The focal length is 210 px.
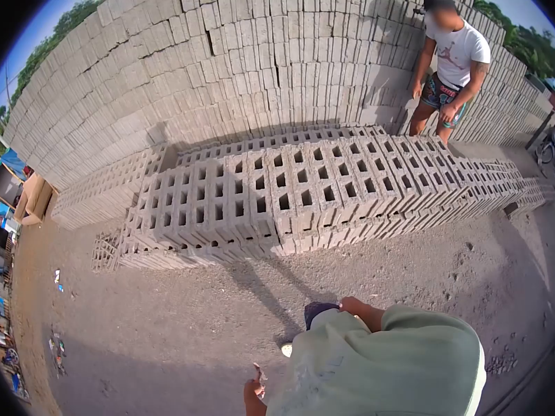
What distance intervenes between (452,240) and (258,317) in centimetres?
165.2

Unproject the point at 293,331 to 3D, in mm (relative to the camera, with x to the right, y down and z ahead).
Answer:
(95, 798, 1213)

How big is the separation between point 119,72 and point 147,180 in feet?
3.056

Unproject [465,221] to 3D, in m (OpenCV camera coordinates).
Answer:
(1.650, 0.087, 1.334)

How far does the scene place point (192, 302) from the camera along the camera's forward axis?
138.0 centimetres

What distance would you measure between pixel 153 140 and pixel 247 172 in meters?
1.286

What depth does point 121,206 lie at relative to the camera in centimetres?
167.2

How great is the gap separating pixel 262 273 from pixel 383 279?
84.9 centimetres

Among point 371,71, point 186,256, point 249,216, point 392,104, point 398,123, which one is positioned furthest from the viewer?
point 398,123

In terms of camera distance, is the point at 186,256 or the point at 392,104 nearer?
the point at 186,256

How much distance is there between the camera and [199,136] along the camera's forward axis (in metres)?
1.757

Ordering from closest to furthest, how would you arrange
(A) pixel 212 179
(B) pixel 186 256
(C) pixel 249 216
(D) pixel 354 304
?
(D) pixel 354 304 < (C) pixel 249 216 < (A) pixel 212 179 < (B) pixel 186 256

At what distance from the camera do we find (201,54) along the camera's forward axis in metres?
1.075

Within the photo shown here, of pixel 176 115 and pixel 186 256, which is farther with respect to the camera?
pixel 176 115

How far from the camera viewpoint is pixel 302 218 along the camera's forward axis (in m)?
0.911

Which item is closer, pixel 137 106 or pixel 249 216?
pixel 249 216

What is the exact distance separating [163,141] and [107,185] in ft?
2.321

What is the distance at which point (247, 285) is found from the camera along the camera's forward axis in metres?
1.401

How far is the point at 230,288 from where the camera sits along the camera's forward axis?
139.3 cm

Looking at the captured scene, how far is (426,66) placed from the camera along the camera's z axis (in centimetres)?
101.5

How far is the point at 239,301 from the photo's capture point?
4.434 feet

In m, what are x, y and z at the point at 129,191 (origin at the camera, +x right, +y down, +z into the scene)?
(-1.316, -0.169, 1.560)

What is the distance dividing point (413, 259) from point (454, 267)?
411mm
